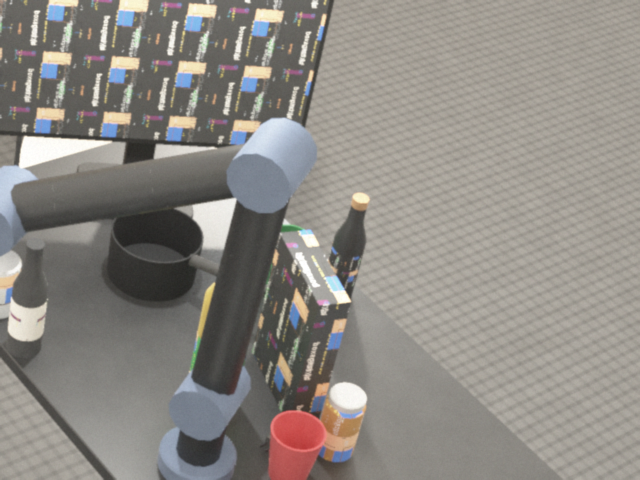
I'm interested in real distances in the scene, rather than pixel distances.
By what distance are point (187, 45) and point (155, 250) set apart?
392mm

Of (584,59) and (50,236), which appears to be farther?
(584,59)

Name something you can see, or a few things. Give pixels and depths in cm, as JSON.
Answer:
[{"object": "box", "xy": [300, 324], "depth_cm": 282.1}]

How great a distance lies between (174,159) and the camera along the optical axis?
7.975 ft

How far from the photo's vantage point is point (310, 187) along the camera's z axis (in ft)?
16.421

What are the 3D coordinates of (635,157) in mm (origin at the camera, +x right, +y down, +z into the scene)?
(1019, -266, 5476)

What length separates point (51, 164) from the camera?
3.357 metres

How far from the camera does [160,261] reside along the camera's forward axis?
3.183 meters

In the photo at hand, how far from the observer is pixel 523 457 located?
296.5 cm

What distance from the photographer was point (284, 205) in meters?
2.377

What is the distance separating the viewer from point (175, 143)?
3.268 m

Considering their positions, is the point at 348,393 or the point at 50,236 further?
the point at 50,236

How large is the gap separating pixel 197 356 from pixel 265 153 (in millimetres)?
434

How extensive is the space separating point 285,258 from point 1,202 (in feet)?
1.864

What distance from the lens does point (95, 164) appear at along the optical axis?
132.60 inches

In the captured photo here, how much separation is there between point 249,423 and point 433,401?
351 mm

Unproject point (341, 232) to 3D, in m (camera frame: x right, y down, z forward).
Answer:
(0.039, -0.014, 3.110)

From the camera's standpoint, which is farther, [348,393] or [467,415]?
[467,415]
